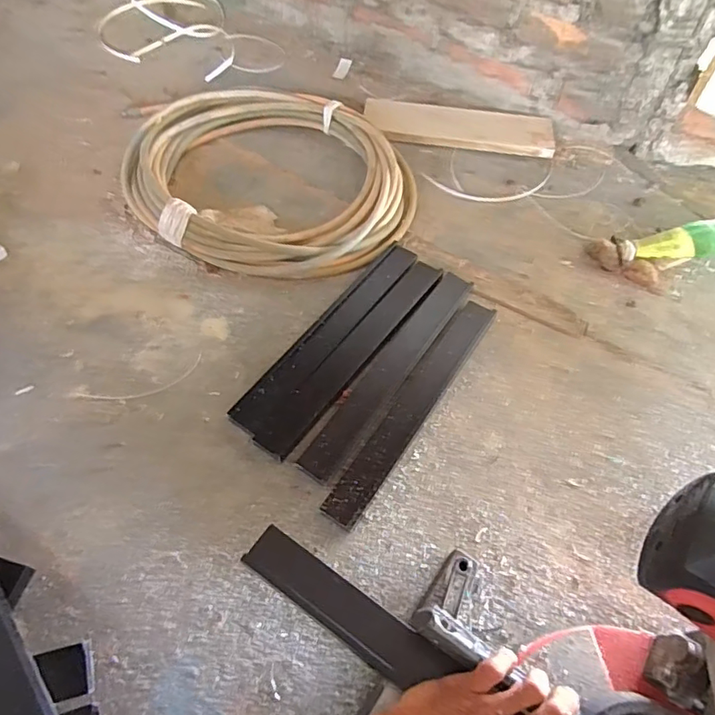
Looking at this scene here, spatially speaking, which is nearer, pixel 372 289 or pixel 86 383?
pixel 86 383

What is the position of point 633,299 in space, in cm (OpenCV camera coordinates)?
(41.9, -8.6, 82.0)

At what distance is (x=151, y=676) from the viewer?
0.493m

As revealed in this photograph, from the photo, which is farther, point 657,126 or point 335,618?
point 657,126

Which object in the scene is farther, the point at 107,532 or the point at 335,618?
the point at 107,532

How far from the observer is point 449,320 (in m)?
0.754

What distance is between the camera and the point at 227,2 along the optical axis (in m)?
1.227

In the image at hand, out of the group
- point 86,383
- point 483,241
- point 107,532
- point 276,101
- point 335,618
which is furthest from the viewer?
point 276,101

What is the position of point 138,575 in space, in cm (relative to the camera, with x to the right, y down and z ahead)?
(-23.3, 23.2, 54.4)

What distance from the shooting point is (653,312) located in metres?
0.809

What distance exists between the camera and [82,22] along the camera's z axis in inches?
44.23

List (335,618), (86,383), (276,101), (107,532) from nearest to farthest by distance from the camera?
1. (335,618)
2. (107,532)
3. (86,383)
4. (276,101)

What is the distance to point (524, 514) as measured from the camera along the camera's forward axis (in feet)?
2.030

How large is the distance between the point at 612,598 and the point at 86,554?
1.898ft

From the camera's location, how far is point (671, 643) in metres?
0.453

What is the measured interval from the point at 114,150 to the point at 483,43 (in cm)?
69.0

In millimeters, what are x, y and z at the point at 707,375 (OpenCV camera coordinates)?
(497, 27, 761)

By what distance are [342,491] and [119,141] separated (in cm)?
73.4

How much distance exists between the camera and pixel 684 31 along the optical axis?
887 millimetres

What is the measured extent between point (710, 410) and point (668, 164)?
0.509 m

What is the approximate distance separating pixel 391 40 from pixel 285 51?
0.723ft

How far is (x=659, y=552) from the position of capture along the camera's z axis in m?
0.376

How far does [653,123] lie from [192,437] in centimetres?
96.1
